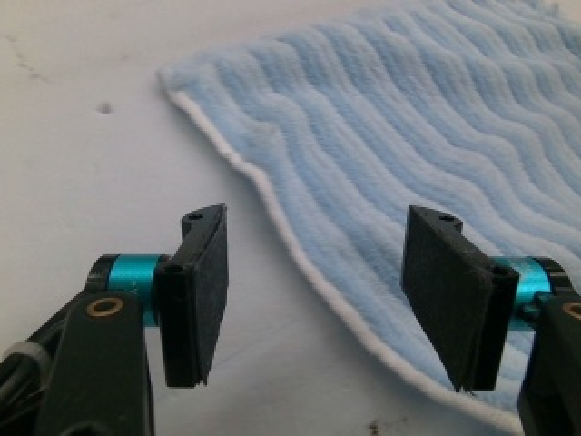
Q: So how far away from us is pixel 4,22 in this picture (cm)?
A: 18.0 cm
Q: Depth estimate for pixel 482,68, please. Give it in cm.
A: 20.6 cm
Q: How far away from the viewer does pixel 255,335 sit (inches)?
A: 4.9 in
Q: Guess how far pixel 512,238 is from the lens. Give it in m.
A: 0.153 m
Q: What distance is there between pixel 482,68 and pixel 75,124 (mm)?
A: 197 mm
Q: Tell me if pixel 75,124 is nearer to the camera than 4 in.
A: nope
